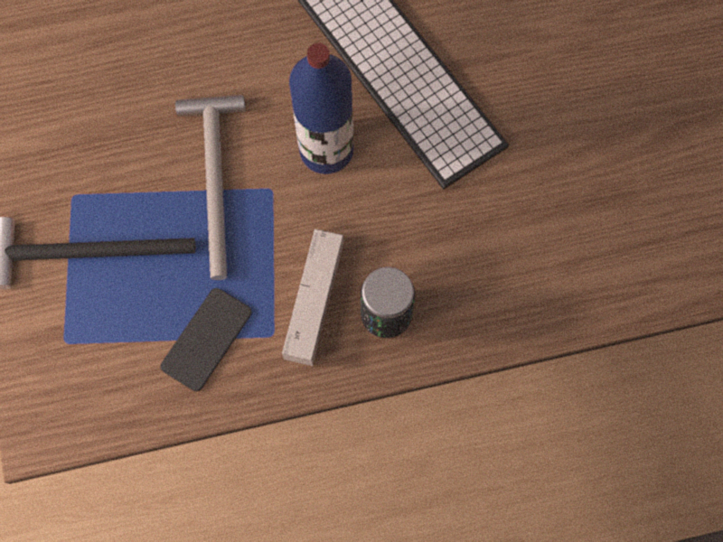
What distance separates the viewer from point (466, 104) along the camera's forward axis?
167.0 cm

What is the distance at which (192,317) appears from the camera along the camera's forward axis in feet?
5.162

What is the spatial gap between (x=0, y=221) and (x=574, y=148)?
91.6cm

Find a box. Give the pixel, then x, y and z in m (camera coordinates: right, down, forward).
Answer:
(313, 297), at (-0.073, 0.040, 1.549)

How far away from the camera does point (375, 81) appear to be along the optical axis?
168.3 centimetres

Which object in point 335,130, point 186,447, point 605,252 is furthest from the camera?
point 186,447

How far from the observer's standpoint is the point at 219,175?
162.9cm

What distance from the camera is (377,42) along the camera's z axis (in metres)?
1.704

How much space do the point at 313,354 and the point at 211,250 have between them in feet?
0.756

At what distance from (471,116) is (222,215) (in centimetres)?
43.0

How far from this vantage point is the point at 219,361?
1554 millimetres

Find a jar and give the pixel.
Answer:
[387,303]

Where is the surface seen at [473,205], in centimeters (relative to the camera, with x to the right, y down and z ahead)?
(17.7, -10.4, 163.6)

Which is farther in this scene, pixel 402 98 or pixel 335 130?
pixel 402 98

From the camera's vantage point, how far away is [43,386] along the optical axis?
1.551m

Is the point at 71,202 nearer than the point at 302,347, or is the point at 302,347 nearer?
the point at 302,347

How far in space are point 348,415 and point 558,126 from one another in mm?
1009

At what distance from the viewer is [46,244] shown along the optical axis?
5.233ft

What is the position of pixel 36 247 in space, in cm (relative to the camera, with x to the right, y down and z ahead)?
(-50.1, -3.6, 158.9)
